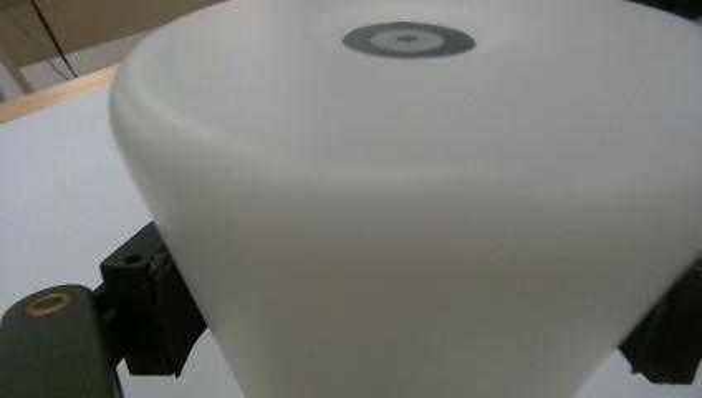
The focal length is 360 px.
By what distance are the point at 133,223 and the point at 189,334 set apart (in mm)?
143

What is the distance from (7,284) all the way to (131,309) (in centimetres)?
15.7

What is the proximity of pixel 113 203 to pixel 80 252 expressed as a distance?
0.116 feet

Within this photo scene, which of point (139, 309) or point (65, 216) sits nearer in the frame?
point (139, 309)

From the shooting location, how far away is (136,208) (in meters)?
0.20

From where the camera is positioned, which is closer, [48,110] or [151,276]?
[151,276]

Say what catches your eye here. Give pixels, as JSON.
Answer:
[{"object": "cylinder", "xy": [398, 206]}]

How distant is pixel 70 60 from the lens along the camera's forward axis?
1254 mm

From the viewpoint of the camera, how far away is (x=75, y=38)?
1199mm

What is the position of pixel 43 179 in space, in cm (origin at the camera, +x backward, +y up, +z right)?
(-22.5, 1.2, -19.4)

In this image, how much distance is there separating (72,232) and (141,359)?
15.9cm

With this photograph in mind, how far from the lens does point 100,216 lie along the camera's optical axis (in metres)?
0.20

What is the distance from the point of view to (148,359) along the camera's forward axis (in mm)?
76

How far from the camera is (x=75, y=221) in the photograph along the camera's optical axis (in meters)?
0.20

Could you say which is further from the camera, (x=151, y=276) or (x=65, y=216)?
(x=65, y=216)

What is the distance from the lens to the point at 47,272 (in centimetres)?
17.6

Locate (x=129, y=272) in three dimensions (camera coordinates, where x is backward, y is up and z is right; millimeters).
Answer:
(-69, -14, -43)

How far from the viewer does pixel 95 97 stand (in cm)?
30.1
